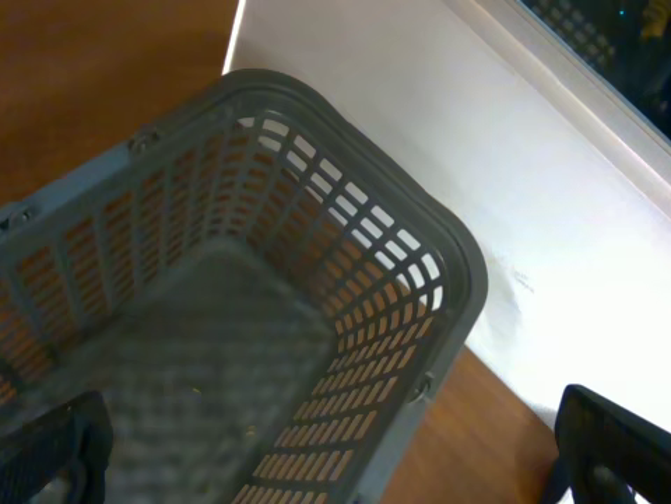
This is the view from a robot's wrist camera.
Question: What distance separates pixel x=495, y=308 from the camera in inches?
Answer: About 25.9 inches

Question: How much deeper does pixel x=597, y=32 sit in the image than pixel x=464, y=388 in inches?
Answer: About 54.0 inches

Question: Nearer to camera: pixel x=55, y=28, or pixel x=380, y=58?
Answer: Pixel x=55, y=28

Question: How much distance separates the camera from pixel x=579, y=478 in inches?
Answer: About 3.4 inches

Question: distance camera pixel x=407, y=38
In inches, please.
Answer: About 19.6 inches

